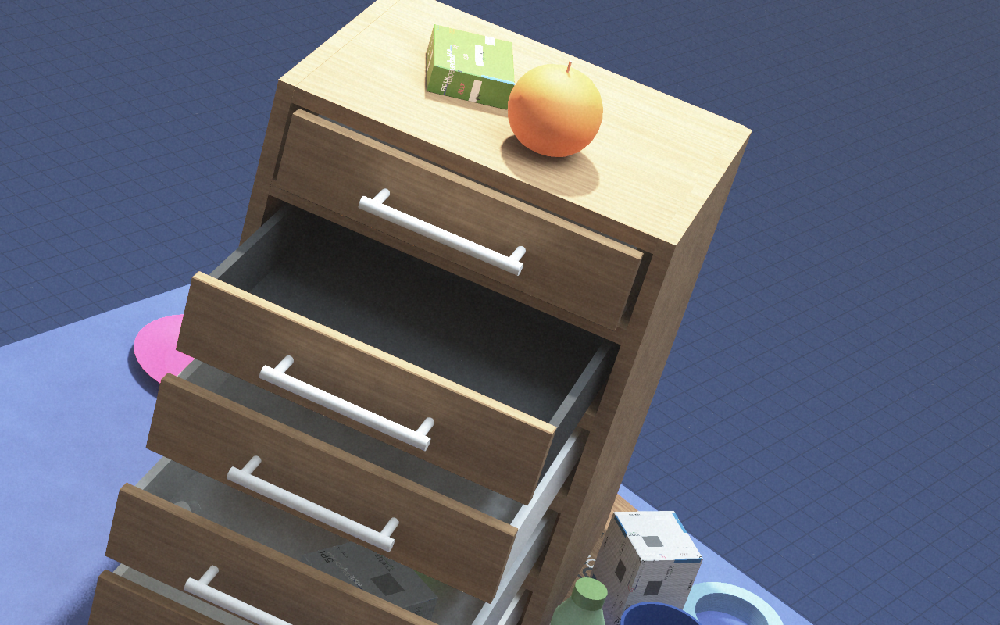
Depth check: which is nearer the camera, the spot at [919, 467] or the spot at [453, 95]?
1. the spot at [453, 95] 2. the spot at [919, 467]
Answer: 1
Depth check: which is nearer the camera, the spot at [883, 202] or the box at [645, 562]?
1. the box at [645, 562] 2. the spot at [883, 202]
Answer: 1
Depth check: which is nearer the camera, the spot at [179, 570] or the spot at [958, 465]?
1. the spot at [179, 570] 2. the spot at [958, 465]
Answer: 1
